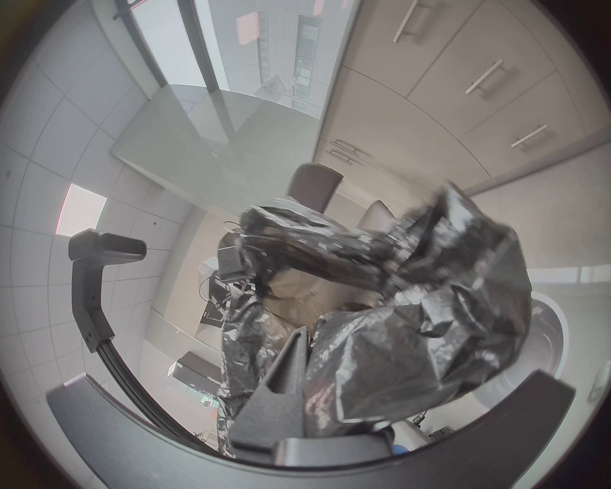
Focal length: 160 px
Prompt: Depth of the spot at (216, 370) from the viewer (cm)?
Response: 239.5 centimeters

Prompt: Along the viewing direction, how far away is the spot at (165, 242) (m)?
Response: 2.412 meters

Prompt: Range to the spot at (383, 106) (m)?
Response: 0.420 meters

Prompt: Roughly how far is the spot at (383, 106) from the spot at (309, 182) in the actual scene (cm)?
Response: 41.6 centimeters

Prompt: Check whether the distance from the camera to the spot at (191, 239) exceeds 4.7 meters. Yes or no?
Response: No

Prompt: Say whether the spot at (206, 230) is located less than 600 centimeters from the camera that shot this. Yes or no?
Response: Yes

